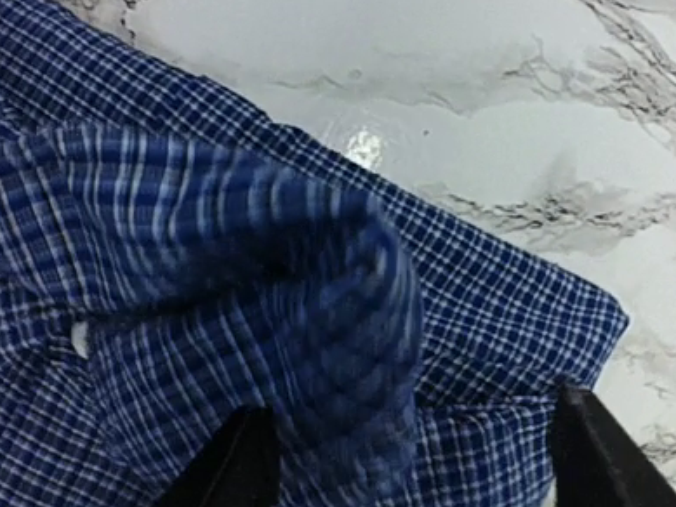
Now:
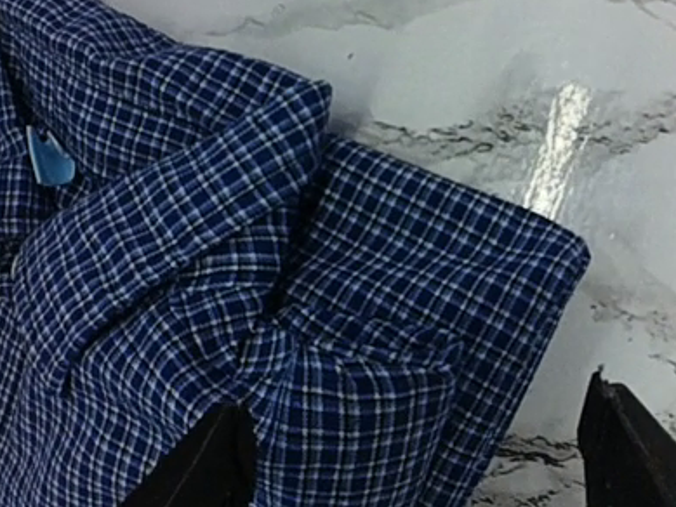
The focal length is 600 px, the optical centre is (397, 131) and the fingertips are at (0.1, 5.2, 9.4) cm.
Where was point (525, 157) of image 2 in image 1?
[565, 234]
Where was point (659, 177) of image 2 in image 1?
[651, 255]
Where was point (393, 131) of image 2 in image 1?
[464, 204]
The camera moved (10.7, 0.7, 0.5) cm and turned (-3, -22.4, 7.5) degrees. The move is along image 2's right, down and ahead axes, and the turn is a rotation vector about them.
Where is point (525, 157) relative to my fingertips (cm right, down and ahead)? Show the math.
Same point in image 1: (565, 234)
Lens distortion: small
Corrected for the turn = (565, 234) rotated by (3, 22.4, -7.5) degrees = (877, 176)
Disparity in x = 877 - 525 = 352 px
Pixels from centre = 877 - 397 = 480 px
Depth = (focal length * move right - pixels from centre * move ahead) / disparity = (600 * 10.7 - 480 * 0.5) / 352 = (6420 - 240) / 352 = 6180 / 352 = 17.6 cm
Right of the camera = (x - centre x) * depth / focal length = (525 - 397) * 17.6 / 600 = 3.8 cm
Down from the camera = (y - centre y) * depth / focal length = (157 - 131) * 17.6 / 600 = 0.8 cm
From the fingertips = (right, down, depth) - fingertips = (3.8, 0.8, 17.6) - (0.1, 5.2, 9.4) = (3.7, -4.4, 8.2) cm
Between the fingers? no
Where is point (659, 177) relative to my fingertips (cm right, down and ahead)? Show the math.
Same point in image 1: (651, 255)
Lens distortion: large, but it mostly cancels out here
Corrected for the turn = (651, 255) rotated by (3, 22.4, -7.5) degrees = (1018, 193)
Disparity in x = 1018 - 659 = 359 px
Pixels from centre = 1018 - 397 = 621 px
Depth = (focal length * move right - pixels from centre * move ahead) / disparity = (600 * 10.7 - 621 * 0.5) / 359 = (6420 - 310.5) / 359 = 6109.5 / 359 = 17.0 cm
Right of the camera ≈ 8.0 cm
Down from the camera ≈ 1.4 cm
From the fingertips = (right, down, depth) - fingertips = (8.0, 1.4, 17.0) - (0.1, 5.2, 9.4) = (7.9, -3.8, 7.6) cm
Between the fingers? no
